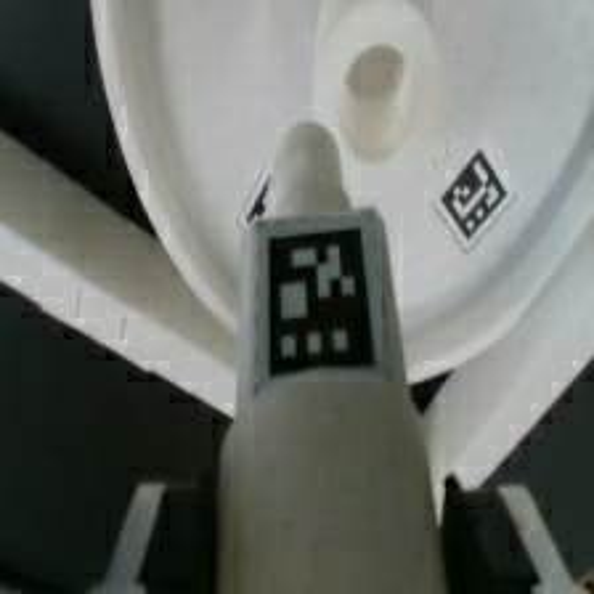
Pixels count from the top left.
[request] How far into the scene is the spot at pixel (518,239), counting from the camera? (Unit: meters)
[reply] 0.191 meters
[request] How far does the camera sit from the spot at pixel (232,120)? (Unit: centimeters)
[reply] 17.9 centimeters
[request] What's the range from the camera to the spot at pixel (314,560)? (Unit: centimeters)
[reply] 6.4 centimeters
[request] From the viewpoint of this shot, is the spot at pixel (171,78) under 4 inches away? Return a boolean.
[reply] false
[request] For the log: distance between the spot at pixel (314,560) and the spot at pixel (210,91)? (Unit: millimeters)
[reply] 136 millimeters
